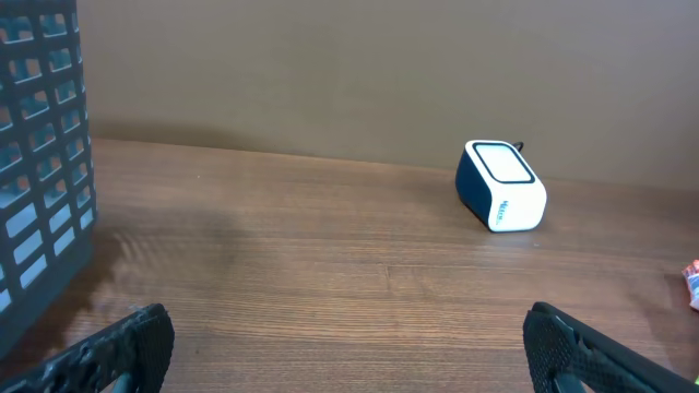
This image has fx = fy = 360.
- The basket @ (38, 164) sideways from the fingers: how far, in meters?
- left by 0.218 m
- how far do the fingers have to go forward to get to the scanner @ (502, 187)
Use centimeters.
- roughly 34.8 cm
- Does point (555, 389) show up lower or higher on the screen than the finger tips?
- lower
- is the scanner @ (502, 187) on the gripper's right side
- yes
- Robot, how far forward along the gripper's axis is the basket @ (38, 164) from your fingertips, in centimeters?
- roughly 15.9 cm
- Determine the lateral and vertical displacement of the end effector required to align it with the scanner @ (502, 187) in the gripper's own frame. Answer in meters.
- right by 0.196 m, down by 0.118 m
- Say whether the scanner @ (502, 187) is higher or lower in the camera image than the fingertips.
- higher
